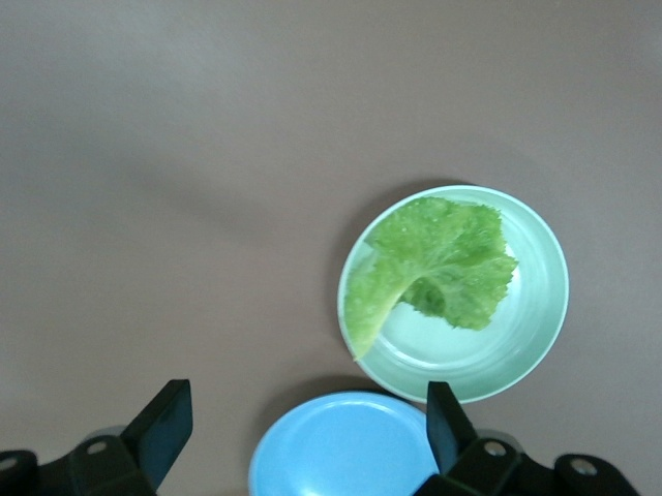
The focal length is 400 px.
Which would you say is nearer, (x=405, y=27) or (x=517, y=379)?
(x=405, y=27)

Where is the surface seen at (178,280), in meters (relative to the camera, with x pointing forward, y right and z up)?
(0.367, -0.143, -0.026)

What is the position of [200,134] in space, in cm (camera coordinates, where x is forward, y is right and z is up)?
(34.0, -11.4, 10.0)

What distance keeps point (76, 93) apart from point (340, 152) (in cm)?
22.8

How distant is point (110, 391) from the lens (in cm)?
39.1

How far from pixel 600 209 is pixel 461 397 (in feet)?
0.69

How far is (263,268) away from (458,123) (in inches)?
8.35

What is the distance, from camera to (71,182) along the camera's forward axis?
348 mm

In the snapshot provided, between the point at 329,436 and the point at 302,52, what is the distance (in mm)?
351

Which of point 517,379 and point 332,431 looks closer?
point 517,379

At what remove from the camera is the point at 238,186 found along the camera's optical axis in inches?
13.77

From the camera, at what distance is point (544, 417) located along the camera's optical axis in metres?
0.40

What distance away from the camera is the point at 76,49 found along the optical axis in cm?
32.6

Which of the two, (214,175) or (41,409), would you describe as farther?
(41,409)

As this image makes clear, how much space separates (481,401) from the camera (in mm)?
392

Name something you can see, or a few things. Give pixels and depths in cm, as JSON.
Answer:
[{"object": "lettuce", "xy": [434, 269], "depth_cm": 33.6}, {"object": "mint plate", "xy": [538, 341], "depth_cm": 35.7}]

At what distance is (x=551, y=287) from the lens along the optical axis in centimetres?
34.9

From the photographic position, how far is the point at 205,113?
337 millimetres
